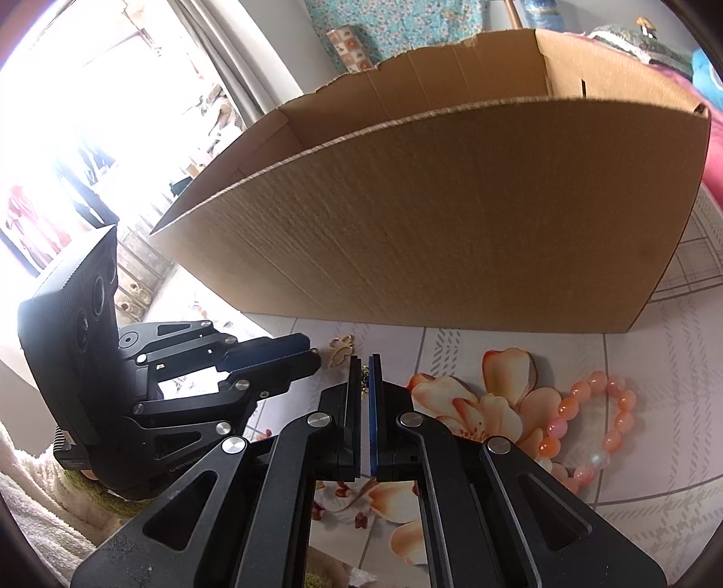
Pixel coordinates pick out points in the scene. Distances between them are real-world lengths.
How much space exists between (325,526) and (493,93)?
36.3 cm

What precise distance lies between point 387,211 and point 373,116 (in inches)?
9.15

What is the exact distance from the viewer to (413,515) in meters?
0.109

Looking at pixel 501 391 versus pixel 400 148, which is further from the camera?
pixel 501 391

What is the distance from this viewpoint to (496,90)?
0.185 meters

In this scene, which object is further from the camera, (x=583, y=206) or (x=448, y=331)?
(x=448, y=331)

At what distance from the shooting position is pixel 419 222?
9.4 cm

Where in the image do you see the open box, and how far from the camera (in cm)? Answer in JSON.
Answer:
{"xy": [452, 204], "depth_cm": 8.1}

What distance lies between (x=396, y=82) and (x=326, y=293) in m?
0.221

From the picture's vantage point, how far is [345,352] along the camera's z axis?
188mm

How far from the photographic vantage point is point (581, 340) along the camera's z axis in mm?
117

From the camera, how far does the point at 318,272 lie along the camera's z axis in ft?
0.486

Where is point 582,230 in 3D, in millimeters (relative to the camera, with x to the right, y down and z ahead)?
(71, -22, 69)

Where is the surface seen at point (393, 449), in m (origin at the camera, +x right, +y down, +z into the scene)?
(0.009, 0.045, 0.073)

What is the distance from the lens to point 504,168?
0.206ft

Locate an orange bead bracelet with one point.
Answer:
(588, 430)

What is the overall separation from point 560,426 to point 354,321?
147mm

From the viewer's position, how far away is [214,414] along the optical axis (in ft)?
0.395

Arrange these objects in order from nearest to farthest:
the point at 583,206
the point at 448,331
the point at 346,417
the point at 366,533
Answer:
the point at 583,206
the point at 346,417
the point at 366,533
the point at 448,331
